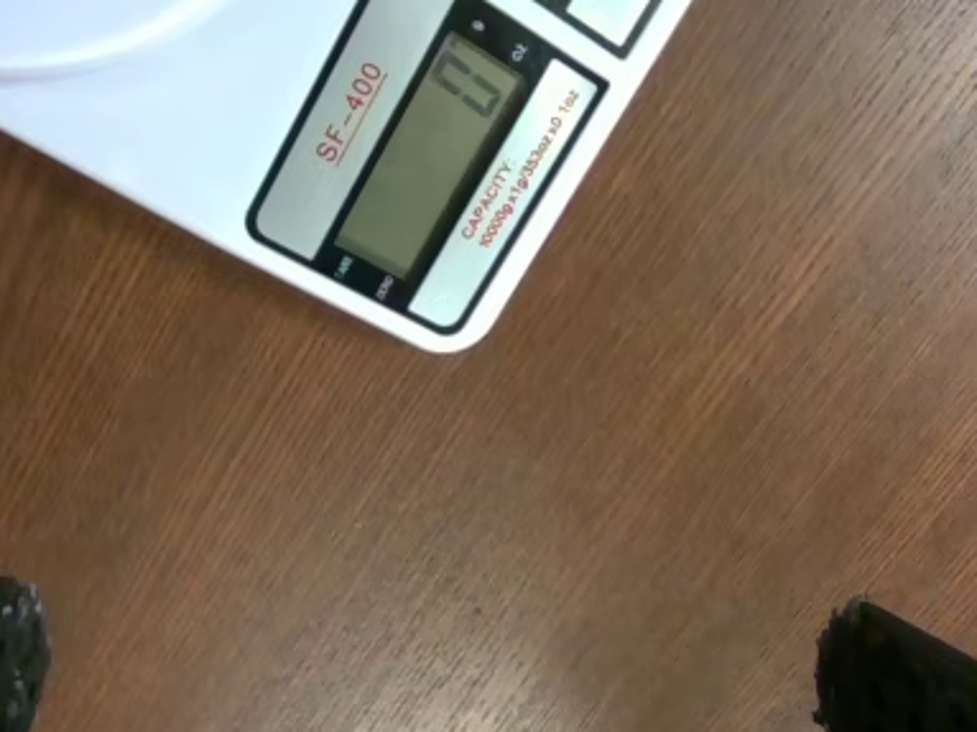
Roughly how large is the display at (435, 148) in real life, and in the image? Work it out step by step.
Actual span ≈ 5.1 cm
Endpoints: (372, 260), (488, 56)
Span in the image = √((488 - 372)² + (260 - 56)²) = 235 px
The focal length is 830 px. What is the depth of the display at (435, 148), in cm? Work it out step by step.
Distance = focal length × actual span / span in the image = 830 × 5.1 / 235 = 18.0 cm
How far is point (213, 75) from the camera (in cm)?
17.0
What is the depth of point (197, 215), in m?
0.179
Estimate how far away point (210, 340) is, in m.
0.211
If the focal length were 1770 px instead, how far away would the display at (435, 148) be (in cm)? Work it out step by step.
Distance = focal length × actual span / span in the image = 1770 × 5.1 / 235 = 38.4 cm
